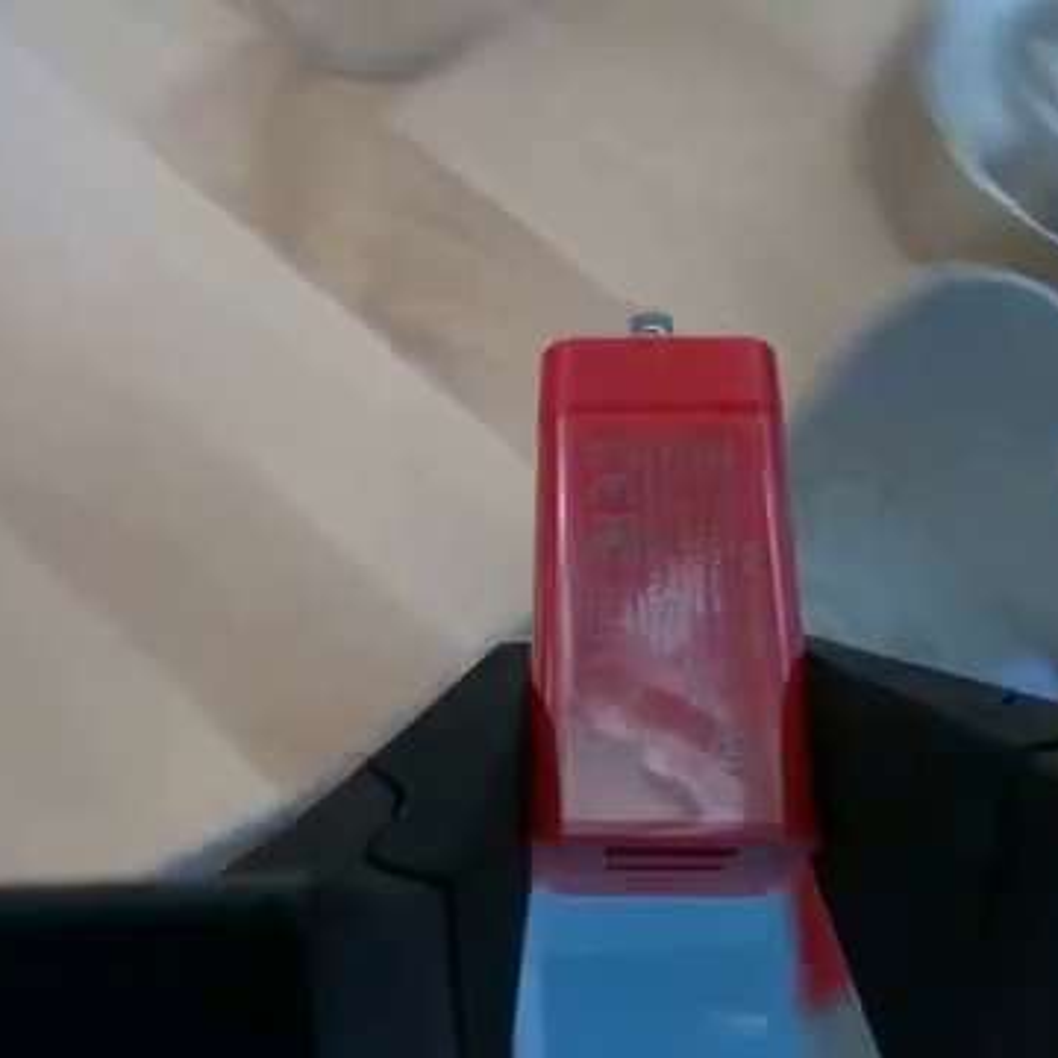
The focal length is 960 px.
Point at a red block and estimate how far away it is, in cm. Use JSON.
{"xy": [674, 812], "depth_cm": 8.6}
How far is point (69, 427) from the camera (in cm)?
23.1
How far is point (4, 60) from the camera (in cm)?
26.0
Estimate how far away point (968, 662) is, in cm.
21.0
